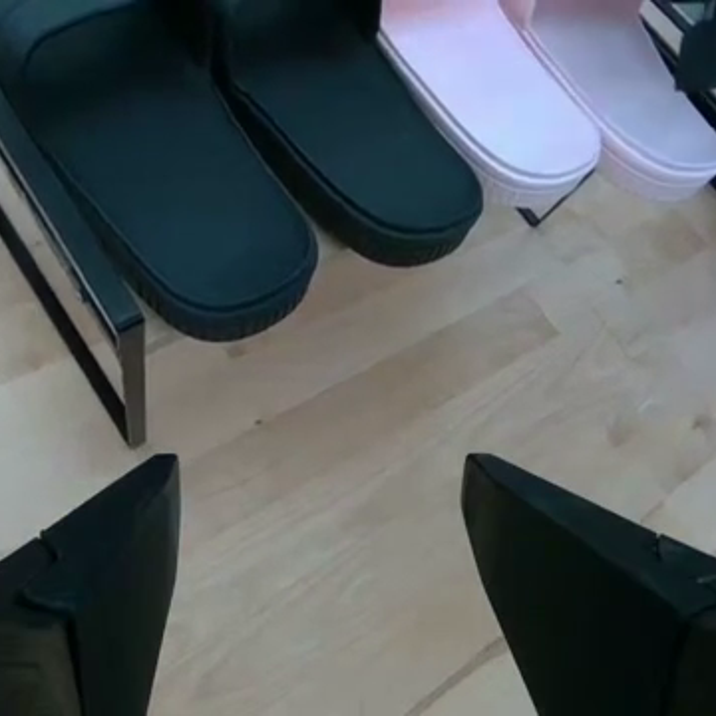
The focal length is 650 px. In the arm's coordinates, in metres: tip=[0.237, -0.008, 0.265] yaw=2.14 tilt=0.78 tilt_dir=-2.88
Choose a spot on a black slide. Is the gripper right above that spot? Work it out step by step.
Black slide: pixel (193, 217)
Spot straight below the gripper: (141, 579)
Gap right in the image: about -0.007 m, after correcting for the viewing angle (in raw pixels, the point is right of the landing spot)
Gap up in the image: about 0.124 m
Image right, in the arm's axes = (cos(yaw), sin(yaw)) = (cos(2.14), sin(2.14)) = (-0.539, 0.842)
Image up, in the arm's axes = (-sin(yaw), cos(yaw)) = (-0.842, -0.539)
Move = gap right * image right + gap up * image up = -0.007 * (-0.539, 0.842) + 0.124 * (-0.842, -0.539) = (-0.101, -0.073) m
Target = tip + move = (0.237, -0.008) + (-0.101, -0.073) = (0.136, -0.081) m
Distance to move = sqrt((-0.101)^2 + (-0.073)^2) = 0.125 m
Lined up (within 0.02 m)? 0.125 >= 0.02, so no
